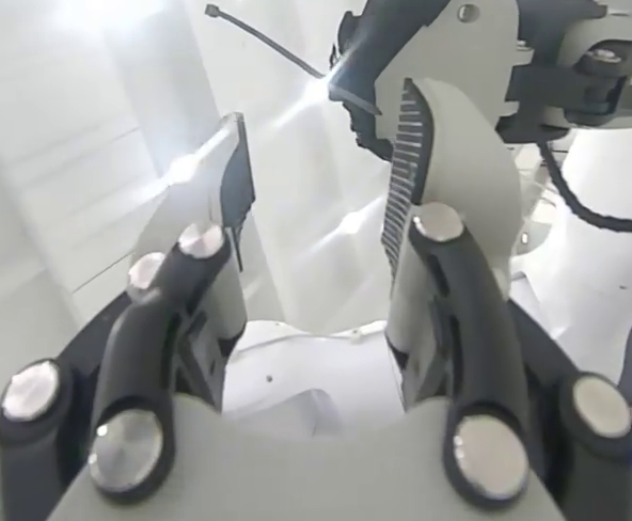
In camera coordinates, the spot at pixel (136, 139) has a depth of 484.4 centimetres.
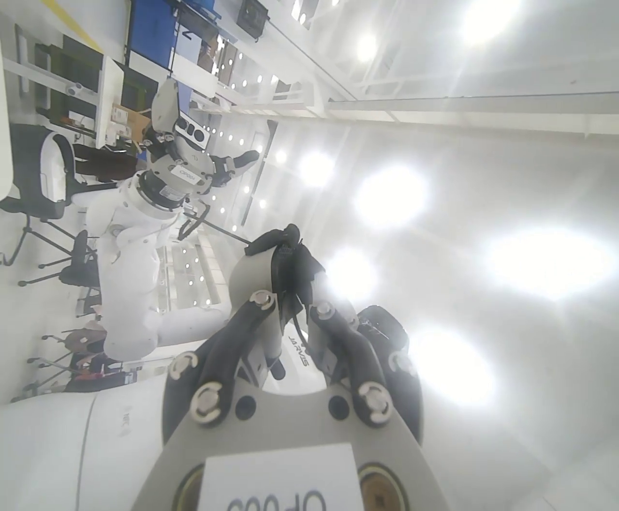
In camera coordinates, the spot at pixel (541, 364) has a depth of 239.3 centimetres.
